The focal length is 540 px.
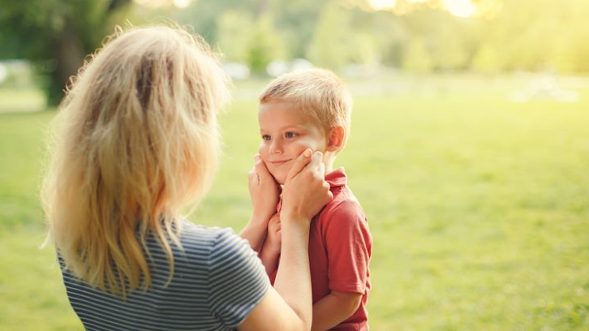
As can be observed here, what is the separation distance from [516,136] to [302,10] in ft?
151

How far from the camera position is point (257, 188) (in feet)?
6.77

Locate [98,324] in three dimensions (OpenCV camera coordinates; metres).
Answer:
(-0.58, 0.47, 1.57)

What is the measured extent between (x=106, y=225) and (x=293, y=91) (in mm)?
890

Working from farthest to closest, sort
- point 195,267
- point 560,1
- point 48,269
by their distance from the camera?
1. point 560,1
2. point 48,269
3. point 195,267

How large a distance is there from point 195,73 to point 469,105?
67.5 feet

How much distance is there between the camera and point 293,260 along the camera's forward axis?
1.70 m

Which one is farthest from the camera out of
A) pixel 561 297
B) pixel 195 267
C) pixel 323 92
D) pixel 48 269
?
pixel 48 269

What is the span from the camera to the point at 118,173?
1388 mm

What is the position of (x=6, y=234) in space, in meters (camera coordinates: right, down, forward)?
(-3.63, 0.86, 6.64)

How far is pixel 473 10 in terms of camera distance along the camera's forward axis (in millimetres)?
38196

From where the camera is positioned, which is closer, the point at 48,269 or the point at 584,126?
the point at 48,269

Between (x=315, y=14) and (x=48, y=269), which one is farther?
(x=315, y=14)

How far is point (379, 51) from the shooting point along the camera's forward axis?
1921 inches

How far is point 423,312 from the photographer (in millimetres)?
4482

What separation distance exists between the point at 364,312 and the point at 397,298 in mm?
2926

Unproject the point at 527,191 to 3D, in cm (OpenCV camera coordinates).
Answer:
(328, 37, 777)

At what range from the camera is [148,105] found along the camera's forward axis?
140 centimetres

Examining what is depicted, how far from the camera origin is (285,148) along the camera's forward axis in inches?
79.2

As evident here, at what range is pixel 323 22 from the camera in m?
35.1

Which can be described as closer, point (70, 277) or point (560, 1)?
point (70, 277)

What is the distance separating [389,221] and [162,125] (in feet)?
19.0

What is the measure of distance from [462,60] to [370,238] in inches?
1707
